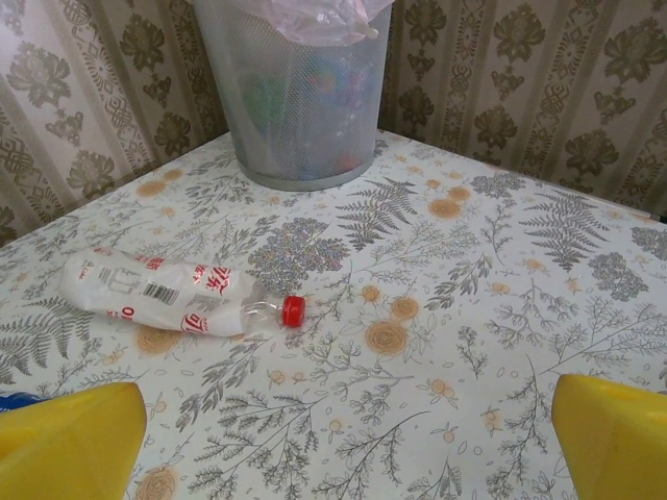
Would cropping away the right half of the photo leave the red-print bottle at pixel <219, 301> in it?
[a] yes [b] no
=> a
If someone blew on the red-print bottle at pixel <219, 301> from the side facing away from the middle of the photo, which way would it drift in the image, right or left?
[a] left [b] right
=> b
